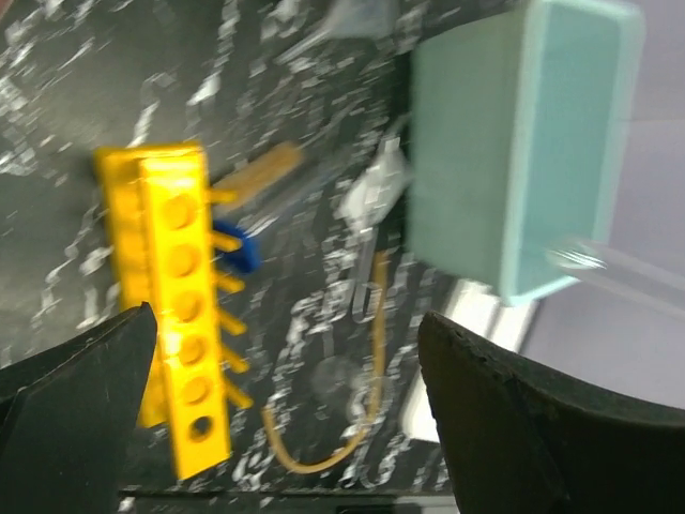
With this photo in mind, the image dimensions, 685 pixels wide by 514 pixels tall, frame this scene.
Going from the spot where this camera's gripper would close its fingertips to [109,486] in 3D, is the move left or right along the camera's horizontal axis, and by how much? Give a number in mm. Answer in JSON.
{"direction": "left", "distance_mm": 38}

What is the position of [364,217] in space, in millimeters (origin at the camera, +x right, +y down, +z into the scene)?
(22, -43, 518)

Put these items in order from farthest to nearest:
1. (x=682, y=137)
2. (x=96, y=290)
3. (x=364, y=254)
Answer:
(x=682, y=137), (x=364, y=254), (x=96, y=290)

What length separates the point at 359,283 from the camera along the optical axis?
536 mm

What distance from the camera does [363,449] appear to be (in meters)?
0.604

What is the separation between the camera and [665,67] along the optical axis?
0.758 m

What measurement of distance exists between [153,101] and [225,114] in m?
0.062

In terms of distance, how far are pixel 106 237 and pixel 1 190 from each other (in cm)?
7.6

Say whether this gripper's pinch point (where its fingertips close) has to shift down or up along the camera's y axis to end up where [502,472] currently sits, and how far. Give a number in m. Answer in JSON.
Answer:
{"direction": "down", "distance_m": 0.022}

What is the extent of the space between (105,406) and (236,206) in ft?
0.961

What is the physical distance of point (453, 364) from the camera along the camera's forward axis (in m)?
0.118

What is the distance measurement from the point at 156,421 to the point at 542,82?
0.578m

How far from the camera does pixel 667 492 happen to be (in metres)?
0.058

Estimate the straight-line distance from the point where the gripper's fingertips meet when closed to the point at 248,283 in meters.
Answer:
0.295

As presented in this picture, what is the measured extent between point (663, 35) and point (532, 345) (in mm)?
514

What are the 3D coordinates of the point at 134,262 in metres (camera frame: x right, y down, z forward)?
(-0.160, 0.005, 0.340)

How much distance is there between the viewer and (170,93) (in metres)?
0.350

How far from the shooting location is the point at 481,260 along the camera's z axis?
47.8 centimetres

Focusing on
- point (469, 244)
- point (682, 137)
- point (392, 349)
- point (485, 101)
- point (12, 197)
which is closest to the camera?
point (12, 197)

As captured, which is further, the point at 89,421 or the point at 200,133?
the point at 200,133

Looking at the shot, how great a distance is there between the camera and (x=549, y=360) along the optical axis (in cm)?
85.3

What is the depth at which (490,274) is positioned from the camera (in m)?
0.469

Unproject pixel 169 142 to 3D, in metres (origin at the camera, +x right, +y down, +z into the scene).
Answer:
(-0.138, -0.091, 0.356)

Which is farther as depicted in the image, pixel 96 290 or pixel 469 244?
pixel 469 244

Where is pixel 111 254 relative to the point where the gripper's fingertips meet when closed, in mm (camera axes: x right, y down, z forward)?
(-160, -21, 193)

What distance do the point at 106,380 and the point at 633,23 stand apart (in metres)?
0.612
